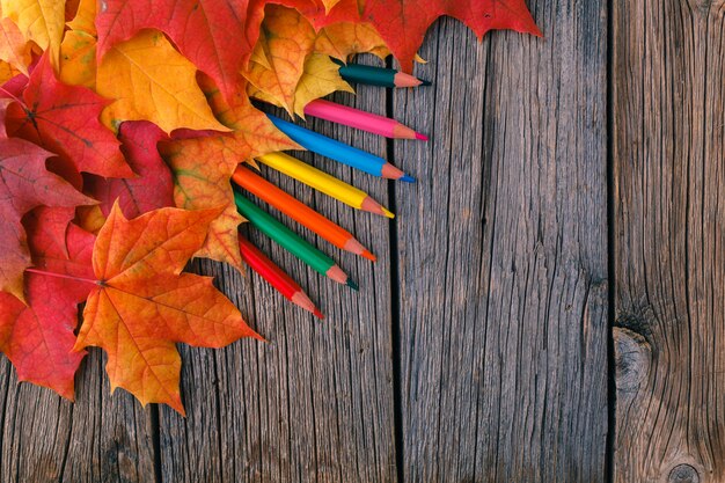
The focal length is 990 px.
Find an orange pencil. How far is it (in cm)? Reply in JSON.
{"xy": [299, 212], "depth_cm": 44.3}
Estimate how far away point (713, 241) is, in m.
0.45
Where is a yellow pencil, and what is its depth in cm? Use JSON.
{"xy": [323, 183], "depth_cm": 43.9}
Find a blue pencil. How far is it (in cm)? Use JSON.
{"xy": [339, 151], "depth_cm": 43.8}
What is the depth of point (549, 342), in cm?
45.3
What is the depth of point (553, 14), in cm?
44.0
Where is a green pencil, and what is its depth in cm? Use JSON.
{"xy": [291, 241], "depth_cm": 44.5}
